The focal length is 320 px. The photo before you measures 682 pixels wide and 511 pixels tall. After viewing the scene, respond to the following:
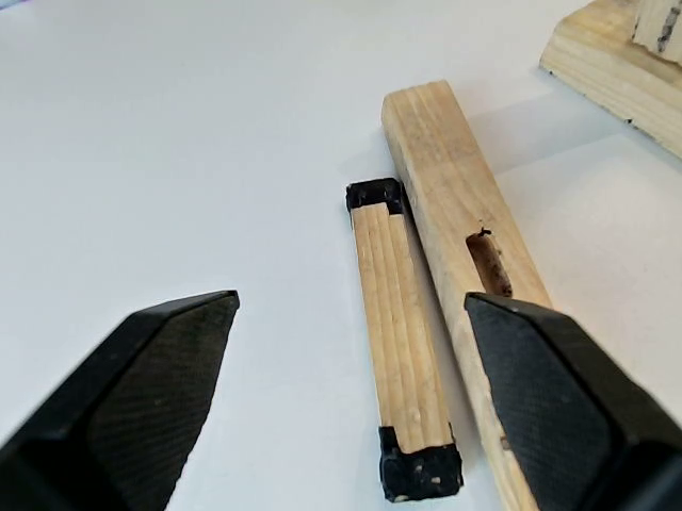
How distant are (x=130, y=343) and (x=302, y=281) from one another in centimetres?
9.5

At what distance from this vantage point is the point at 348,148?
183 millimetres

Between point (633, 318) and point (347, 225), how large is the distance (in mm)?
127

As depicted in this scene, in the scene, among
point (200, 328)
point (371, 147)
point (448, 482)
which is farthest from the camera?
point (371, 147)

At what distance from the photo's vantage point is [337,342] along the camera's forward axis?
139 millimetres

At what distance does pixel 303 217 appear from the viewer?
167 mm

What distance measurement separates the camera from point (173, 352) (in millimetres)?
67

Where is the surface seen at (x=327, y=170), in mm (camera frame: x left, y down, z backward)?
(11, -59, -178)

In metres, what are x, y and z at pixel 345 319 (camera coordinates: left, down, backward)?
(0.001, 0.019, -0.142)

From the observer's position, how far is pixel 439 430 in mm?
114

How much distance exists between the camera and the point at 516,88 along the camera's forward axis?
189 mm

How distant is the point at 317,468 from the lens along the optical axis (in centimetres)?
12.0

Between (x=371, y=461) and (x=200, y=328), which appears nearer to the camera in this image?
(x=200, y=328)

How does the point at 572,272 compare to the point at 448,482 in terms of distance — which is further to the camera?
the point at 572,272

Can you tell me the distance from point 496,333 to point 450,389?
0.059 m

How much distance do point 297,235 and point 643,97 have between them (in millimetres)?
188

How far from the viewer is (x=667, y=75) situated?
153mm

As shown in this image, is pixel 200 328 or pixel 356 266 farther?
pixel 356 266

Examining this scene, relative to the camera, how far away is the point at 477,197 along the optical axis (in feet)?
0.465

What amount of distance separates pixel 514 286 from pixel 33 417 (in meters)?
0.136

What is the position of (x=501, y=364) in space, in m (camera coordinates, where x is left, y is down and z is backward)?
(-0.037, 0.021, -0.078)

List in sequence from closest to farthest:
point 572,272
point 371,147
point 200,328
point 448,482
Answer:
1. point 200,328
2. point 448,482
3. point 572,272
4. point 371,147

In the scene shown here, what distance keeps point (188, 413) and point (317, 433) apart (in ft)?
0.212
